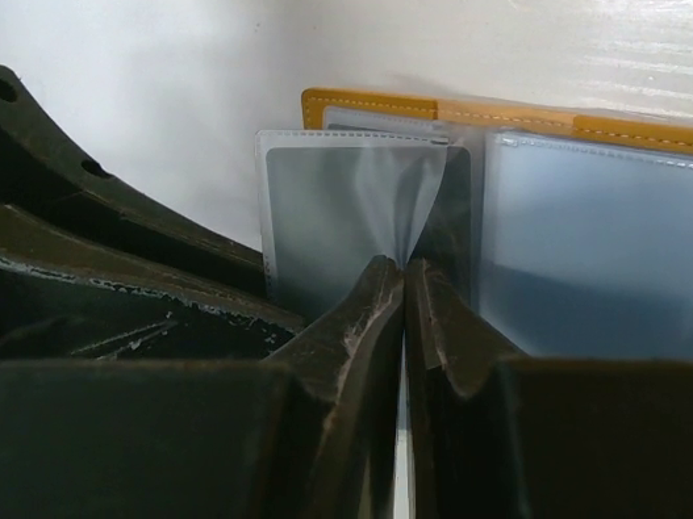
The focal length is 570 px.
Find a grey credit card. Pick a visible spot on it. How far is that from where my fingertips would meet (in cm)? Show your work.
Where the fingertips would meet: at (404, 271), depth: about 14.9 cm
Grey credit card: at (322, 204), depth: about 15.5 cm
Ahead = object depth - fingertip depth = 15.5 - 14.9 = 0.6 cm
Right of the fingertips: about -2.2 cm
Down from the fingertips: about -1.7 cm
Straight-line distance = sqrt(ahead^2 + right^2 + down^2) = sqrt(0.6^2 + (-2.2)^2 + (-1.7)^2) = 2.8 cm
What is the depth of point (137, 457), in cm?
3.0
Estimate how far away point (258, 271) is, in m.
0.17
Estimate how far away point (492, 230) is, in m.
0.15
